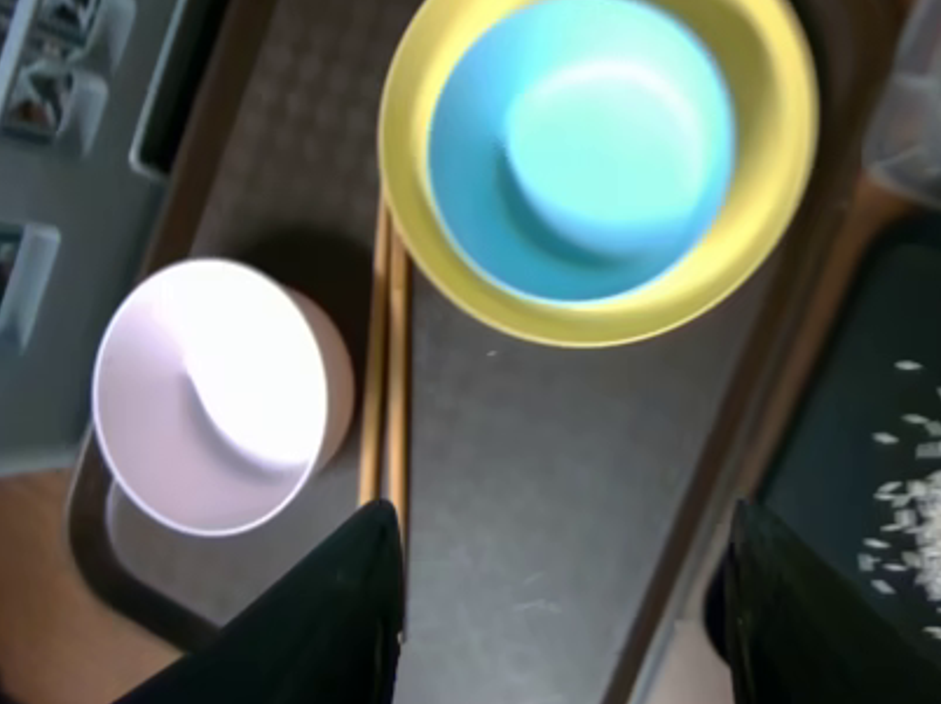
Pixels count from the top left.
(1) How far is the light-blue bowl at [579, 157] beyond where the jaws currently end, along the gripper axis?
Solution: Roughly 0.257 metres.
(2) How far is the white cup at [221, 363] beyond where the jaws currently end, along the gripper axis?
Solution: Roughly 0.248 metres.
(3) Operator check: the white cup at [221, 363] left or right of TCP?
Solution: Left.
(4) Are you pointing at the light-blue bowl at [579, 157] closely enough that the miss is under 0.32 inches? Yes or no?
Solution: No.
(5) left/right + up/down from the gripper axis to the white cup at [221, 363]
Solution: Left by 0.165 metres; down by 0.117 metres.
